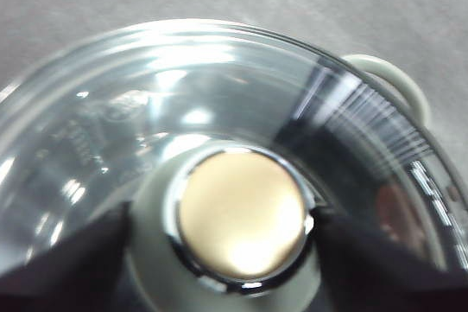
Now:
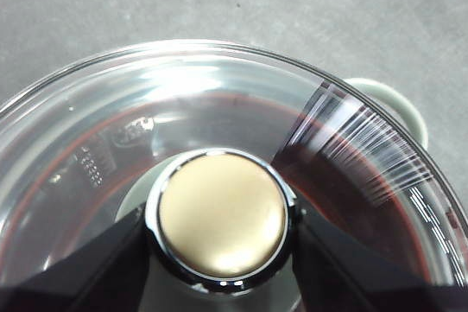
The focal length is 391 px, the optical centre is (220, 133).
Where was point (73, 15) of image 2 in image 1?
out of view
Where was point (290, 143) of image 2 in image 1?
[293, 117]
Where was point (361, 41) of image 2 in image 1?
[355, 20]
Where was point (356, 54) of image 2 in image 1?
[350, 34]
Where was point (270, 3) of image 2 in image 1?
out of view
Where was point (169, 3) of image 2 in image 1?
out of view
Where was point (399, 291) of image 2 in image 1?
on the gripper
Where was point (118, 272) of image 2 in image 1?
on the gripper
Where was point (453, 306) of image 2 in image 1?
on the gripper
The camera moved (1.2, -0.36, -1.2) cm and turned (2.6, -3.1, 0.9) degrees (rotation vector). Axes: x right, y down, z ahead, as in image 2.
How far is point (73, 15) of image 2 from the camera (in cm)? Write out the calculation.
Same point in image 1: out of view, so can't triangulate
Depth ≈ 43.0 cm
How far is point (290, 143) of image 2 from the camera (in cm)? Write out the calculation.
Same point in image 1: (293, 117)
Lens distortion: small
Without the rotation = (293, 117) rotated by (-2.6, 3.1, -0.9) degrees = (315, 133)
Disparity in x = 315 − 290 = 25 px
Pixels from centre = 315 − 220 = 95 px
Depth = (focal length × move right − pixels from centre × move ahead) / disparity = (391 × 1.2 − 95 × (-1.2)) / 25 = (469.2 − (-114)) / 25 = 583.2 / 25 = 23.3 cm
